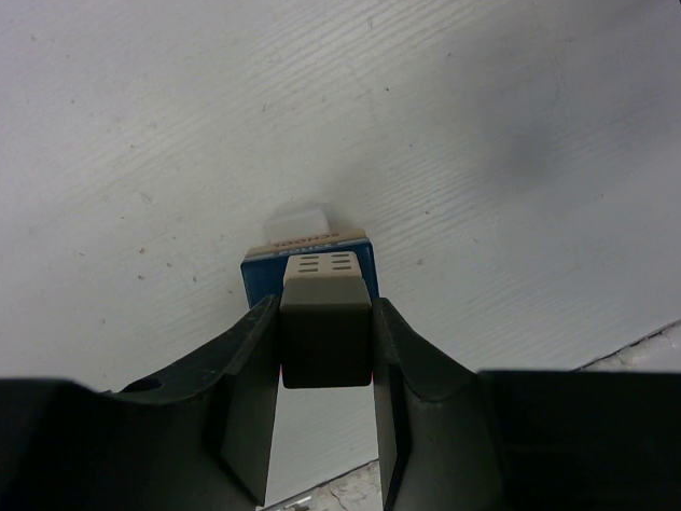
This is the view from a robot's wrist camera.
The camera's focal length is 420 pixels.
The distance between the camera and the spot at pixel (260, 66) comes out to twenty-one centimetres.
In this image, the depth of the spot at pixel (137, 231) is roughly twenty-three centimetres.
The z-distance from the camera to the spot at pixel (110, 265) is twenty-three centimetres.
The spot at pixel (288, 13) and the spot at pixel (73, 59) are eleven centimetres apart.
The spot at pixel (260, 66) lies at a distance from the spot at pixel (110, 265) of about fourteen centimetres.
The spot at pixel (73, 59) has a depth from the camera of twenty-one centimetres.
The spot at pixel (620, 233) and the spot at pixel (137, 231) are twenty-six centimetres apart.
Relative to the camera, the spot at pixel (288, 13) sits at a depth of twenty centimetres.
